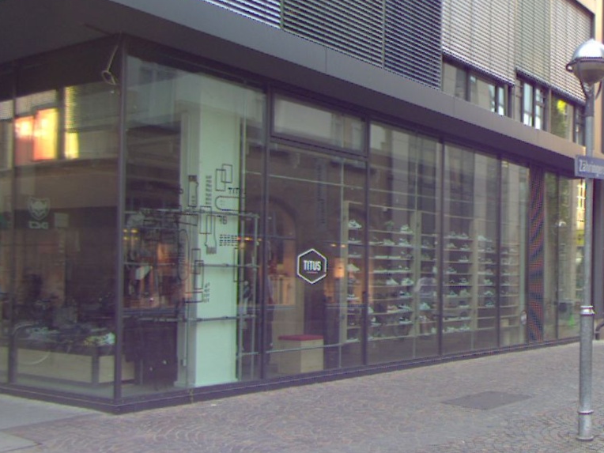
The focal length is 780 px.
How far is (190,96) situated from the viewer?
9981mm

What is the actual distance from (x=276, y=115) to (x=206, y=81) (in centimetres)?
118

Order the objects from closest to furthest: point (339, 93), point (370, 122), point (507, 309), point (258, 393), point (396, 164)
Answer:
point (258, 393) → point (339, 93) → point (370, 122) → point (507, 309) → point (396, 164)

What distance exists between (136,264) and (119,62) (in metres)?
2.29

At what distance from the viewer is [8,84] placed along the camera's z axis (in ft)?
39.1

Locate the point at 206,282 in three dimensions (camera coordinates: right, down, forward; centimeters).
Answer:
(-114, 67, 995)

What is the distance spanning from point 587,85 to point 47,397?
21.4 feet

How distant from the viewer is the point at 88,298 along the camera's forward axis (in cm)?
1438

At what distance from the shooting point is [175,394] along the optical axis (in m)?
8.91

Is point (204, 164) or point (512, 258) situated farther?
point (512, 258)

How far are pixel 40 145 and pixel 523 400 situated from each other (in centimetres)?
862

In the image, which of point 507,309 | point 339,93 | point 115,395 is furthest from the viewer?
point 507,309

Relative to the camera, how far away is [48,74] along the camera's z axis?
441 inches

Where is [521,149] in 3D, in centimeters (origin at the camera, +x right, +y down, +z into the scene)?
(444, -151, 1540)

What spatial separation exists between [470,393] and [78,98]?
21.8ft

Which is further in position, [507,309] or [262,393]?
[507,309]

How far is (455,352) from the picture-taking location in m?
13.4

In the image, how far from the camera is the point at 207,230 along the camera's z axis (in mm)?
10010

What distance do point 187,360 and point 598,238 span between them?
11988 millimetres

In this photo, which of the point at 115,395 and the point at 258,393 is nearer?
the point at 115,395

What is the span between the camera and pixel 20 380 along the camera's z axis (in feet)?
31.3

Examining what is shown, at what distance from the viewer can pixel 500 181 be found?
15.9 metres

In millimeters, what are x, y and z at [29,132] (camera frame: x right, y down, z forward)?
(-4078, -1366, 12979)
